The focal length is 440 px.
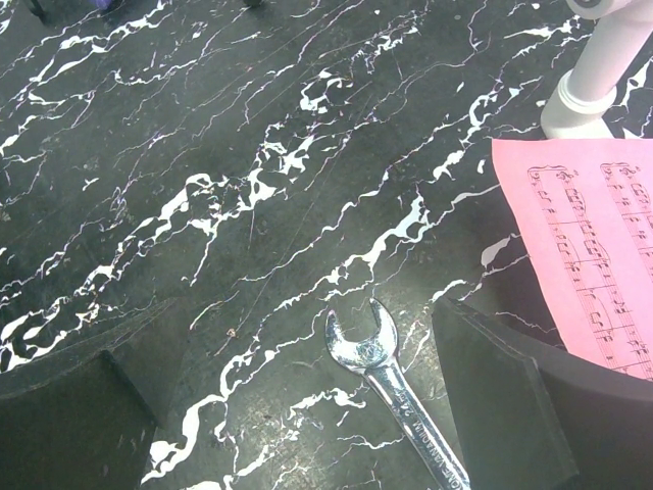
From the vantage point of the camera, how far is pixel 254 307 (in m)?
0.312

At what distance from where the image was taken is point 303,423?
284 millimetres

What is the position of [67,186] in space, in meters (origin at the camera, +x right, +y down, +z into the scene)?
(-0.219, -0.050, 0.367)

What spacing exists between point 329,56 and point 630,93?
0.745ft

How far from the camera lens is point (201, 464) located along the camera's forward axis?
0.284 m

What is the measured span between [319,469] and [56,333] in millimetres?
221

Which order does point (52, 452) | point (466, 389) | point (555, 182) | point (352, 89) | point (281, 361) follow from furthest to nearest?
point (352, 89) > point (281, 361) > point (555, 182) > point (466, 389) > point (52, 452)

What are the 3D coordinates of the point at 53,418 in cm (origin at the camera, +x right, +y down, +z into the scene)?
(-4.8, 3.1, 7.6)

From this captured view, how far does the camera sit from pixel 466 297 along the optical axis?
294 mm

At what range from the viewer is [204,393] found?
0.298 meters

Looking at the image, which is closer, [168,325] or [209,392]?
[168,325]

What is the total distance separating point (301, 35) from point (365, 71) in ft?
0.230

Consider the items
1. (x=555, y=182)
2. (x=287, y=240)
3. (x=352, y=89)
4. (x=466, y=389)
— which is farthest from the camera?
(x=352, y=89)

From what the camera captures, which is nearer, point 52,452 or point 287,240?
point 52,452

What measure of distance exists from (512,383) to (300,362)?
0.221m

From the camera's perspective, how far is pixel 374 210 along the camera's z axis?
1.056 feet

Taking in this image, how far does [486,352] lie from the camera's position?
103 millimetres

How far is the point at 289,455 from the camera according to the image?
27.9 centimetres

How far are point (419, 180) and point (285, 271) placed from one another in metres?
0.118

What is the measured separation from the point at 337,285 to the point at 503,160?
0.133m

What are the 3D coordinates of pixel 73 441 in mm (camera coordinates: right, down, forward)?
(-48, 38, 82)

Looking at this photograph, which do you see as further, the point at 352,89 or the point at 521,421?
the point at 352,89

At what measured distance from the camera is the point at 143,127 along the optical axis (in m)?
0.375
